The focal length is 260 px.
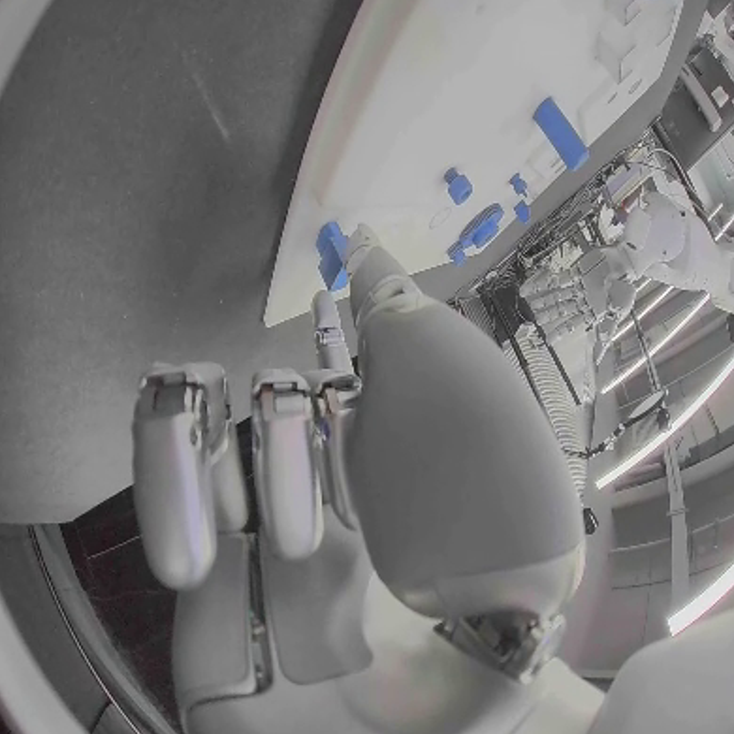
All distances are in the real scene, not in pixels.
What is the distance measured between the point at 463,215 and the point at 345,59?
0.661 ft

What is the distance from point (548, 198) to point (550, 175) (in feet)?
0.669

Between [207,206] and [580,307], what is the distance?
46.4 cm

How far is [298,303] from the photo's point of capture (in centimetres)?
19.6

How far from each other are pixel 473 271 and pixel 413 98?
1.815 ft

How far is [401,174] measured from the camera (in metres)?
0.106

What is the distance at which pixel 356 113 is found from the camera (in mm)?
69

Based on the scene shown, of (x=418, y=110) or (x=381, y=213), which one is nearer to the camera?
(x=418, y=110)

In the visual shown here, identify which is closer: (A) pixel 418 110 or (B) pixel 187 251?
(A) pixel 418 110

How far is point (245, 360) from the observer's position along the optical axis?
9.46 inches

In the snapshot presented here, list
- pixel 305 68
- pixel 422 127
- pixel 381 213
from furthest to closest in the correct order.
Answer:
1. pixel 381 213
2. pixel 422 127
3. pixel 305 68

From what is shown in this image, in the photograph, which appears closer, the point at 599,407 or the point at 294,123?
the point at 294,123

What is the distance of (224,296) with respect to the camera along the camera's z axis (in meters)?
0.143

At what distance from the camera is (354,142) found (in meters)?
0.078

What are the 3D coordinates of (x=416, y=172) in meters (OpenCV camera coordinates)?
(0.024, -0.077, 0.109)

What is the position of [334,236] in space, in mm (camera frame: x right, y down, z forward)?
(-19, -56, 129)

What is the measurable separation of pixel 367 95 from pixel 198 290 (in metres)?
0.118

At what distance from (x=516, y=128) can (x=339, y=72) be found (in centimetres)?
11.5

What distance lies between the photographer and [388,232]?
0.179 meters

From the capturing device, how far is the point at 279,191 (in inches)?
4.07

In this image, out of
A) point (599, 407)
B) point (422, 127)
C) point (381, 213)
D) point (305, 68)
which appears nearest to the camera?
point (305, 68)

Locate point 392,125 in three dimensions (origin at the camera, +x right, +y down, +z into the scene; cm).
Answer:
(0.8, -7.2, 7.7)

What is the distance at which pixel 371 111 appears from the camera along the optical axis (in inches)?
2.72
